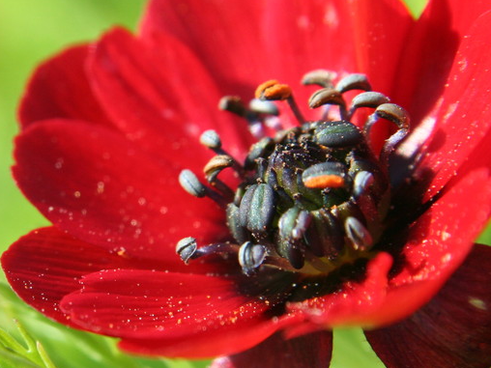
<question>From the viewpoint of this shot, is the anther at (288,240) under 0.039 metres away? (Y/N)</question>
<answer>N</answer>
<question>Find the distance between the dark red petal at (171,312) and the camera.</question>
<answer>approximately 0.058 metres</answer>
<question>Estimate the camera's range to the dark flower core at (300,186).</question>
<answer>approximately 0.064 metres</answer>
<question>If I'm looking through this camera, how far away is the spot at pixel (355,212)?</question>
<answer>approximately 0.061 metres</answer>
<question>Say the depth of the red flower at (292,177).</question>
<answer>approximately 0.064 metres</answer>
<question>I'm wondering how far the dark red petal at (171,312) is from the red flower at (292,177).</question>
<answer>approximately 0.010 metres</answer>
